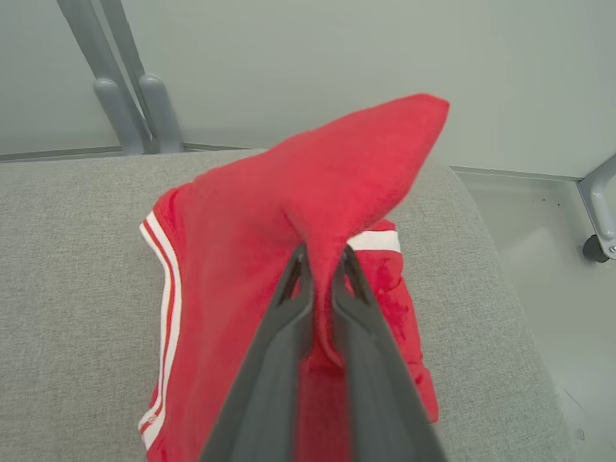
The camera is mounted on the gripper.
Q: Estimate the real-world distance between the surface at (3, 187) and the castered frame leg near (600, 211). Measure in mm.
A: 994 millimeters
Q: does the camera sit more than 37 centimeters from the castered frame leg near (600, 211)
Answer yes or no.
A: yes
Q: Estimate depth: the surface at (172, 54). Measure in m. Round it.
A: 0.52 meters
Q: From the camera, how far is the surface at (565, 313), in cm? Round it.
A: 66 centimeters
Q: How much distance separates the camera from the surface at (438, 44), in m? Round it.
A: 0.53 meters
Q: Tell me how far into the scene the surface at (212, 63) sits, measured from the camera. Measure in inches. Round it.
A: 21 inches
